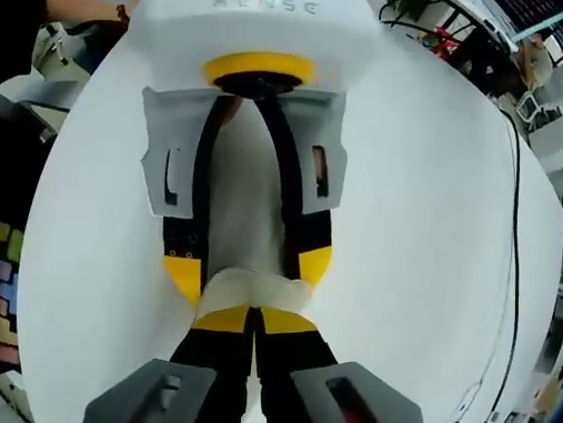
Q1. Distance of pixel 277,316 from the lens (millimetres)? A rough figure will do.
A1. 98 millimetres

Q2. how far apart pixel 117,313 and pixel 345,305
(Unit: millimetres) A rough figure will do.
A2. 173 millimetres

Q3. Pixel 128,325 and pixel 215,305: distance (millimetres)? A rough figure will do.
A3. 86 millimetres

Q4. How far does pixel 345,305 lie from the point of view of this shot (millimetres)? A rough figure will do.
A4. 161 millimetres

